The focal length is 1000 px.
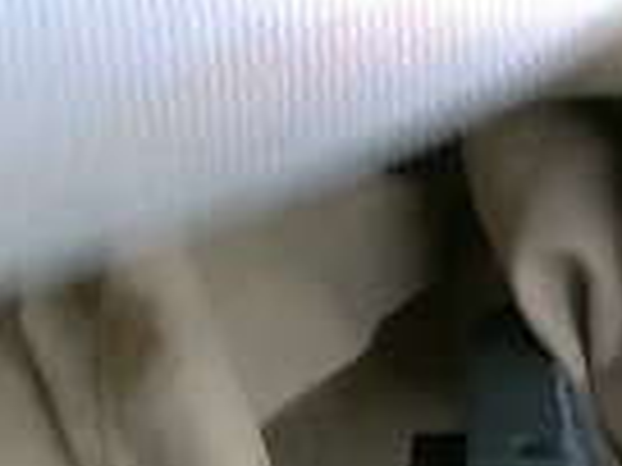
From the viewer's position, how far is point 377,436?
0.14 meters

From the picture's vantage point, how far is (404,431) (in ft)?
0.46

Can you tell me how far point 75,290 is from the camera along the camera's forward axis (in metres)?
0.13

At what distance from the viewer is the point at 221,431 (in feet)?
0.39

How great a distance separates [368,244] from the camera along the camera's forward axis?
0.14 m

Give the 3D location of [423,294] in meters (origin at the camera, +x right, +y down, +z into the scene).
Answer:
(0.017, 0.009, 0.146)

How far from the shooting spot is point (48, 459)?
4.60 inches

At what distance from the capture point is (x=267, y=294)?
14.2 cm

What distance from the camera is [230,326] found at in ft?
0.45

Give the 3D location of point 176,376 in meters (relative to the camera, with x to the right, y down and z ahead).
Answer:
(-0.015, 0.017, 0.118)

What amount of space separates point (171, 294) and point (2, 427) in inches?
0.92

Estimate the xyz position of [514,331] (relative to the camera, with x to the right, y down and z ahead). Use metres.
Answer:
(0.020, 0.010, 0.097)

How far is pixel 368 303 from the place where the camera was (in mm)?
143
